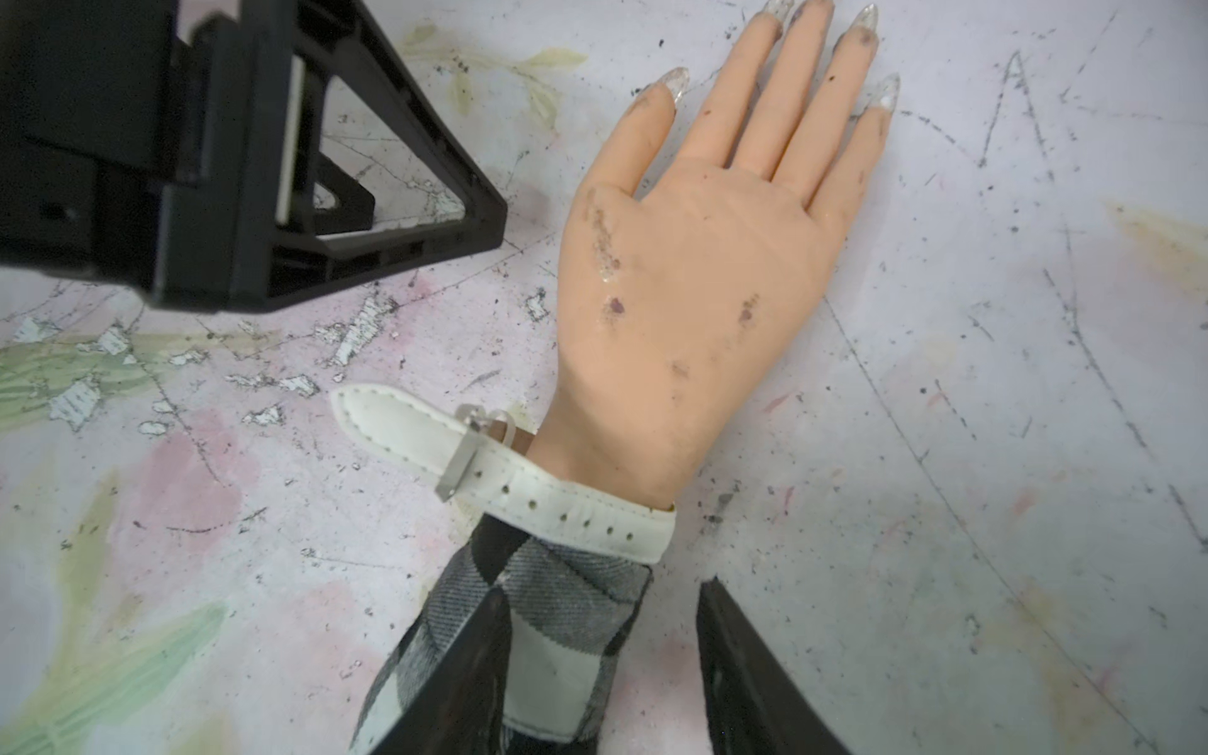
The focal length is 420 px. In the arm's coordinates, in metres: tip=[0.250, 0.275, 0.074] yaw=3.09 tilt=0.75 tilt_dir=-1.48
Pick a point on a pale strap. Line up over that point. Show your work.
Pale strap: at (572, 514)
Spot straight below the gripper: (604, 602)
Offset right in the image ~ -0.007 m
Offset up in the image ~ 0.019 m
Image right, in the arm's axes = (cos(yaw), sin(yaw)) = (cos(3.09), sin(3.09)) = (-0.999, 0.052)
Image up, in the arm's axes = (-sin(yaw), cos(yaw)) = (-0.052, -0.999)
Move = offset right * image right + offset up * image up = -0.007 * (-0.999, 0.052) + 0.019 * (-0.052, -0.999) = (0.006, -0.019) m
Goal = tip + move = (0.250, 0.275) + (0.006, -0.019) = (0.256, 0.256) m
Length of the move = sqrt(0.006**2 + (-0.019)**2) = 0.01992 m
Lined up before the move (within 0.02 m)? 0.01992 < 0.02, so yes
